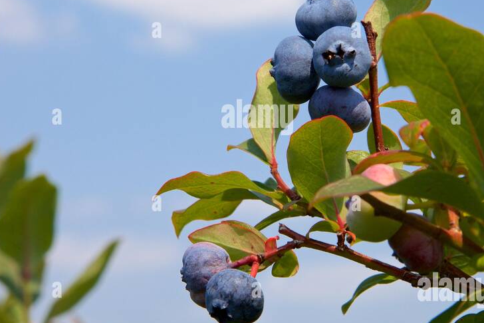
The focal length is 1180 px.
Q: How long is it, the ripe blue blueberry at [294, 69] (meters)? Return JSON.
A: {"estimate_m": 0.016}
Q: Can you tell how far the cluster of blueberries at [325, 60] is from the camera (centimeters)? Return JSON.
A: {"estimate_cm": 27.2}
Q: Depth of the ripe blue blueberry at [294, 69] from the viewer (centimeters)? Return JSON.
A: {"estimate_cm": 28.3}
